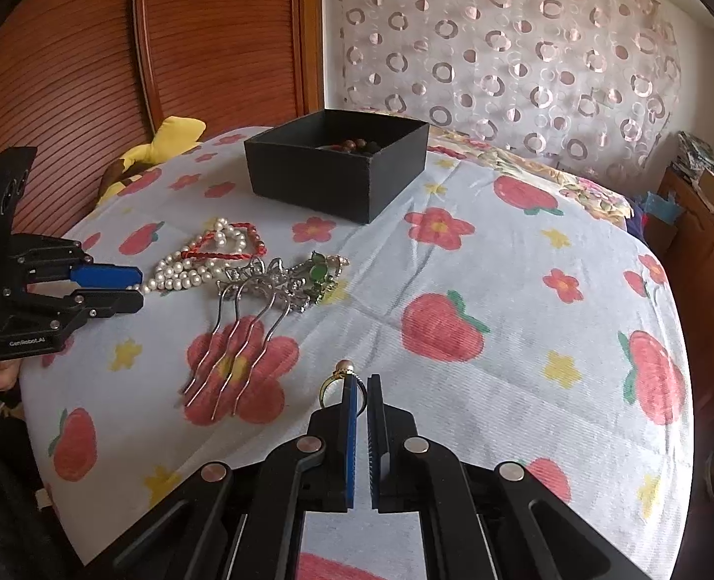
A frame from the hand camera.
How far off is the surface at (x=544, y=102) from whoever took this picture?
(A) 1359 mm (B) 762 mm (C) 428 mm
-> (A) 1359 mm
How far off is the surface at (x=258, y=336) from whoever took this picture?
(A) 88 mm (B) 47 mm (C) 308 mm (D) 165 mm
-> (D) 165 mm
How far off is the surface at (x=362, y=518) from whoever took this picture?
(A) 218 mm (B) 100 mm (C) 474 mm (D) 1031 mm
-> (B) 100 mm
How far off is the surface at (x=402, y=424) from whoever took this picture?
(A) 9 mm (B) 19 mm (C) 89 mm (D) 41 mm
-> (C) 89 mm
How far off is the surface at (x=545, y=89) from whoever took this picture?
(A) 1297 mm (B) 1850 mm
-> (A) 1297 mm
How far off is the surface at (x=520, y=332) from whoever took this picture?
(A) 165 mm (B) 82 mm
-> (A) 165 mm
